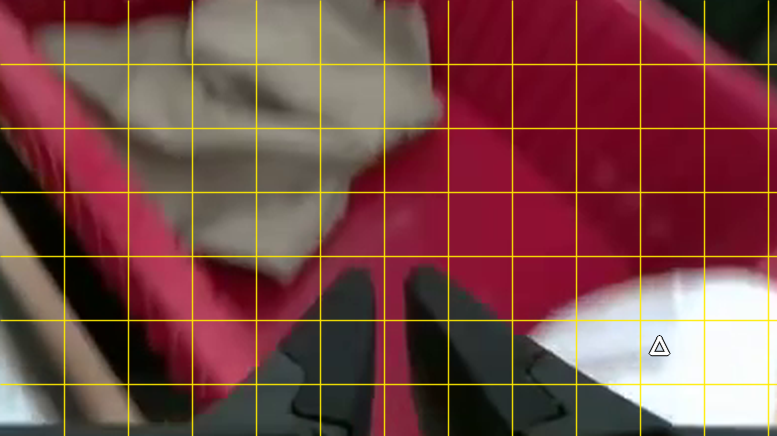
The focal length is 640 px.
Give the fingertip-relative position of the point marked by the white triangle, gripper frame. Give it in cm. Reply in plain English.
16.9 centimeters to the right, 14.5 centimeters down and 19.7 centimeters forward from the fingertips.
